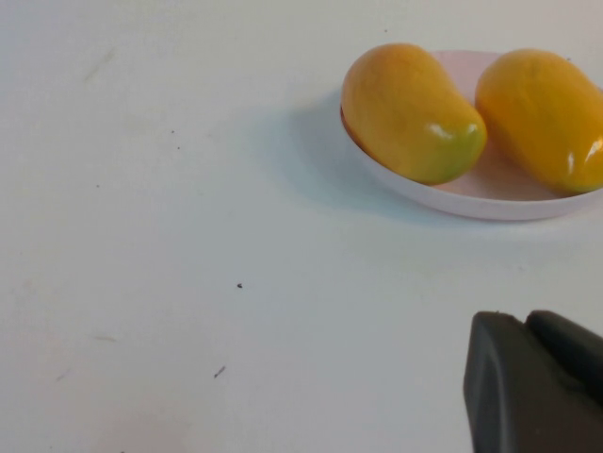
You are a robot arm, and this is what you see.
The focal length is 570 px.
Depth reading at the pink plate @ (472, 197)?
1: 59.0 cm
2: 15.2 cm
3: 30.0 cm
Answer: 3
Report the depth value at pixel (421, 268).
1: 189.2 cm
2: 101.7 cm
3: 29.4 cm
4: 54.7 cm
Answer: 3
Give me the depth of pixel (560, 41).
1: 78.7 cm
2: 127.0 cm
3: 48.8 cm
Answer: 3
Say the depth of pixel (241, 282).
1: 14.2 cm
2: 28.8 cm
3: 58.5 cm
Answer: 2
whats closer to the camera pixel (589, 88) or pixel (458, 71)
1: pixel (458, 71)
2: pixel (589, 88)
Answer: 2
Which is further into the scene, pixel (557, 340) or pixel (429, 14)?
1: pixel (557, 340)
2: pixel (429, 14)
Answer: 2
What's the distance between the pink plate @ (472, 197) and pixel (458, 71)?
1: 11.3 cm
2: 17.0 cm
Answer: 2
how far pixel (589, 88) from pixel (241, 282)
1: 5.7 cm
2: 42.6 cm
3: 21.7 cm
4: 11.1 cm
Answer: 3
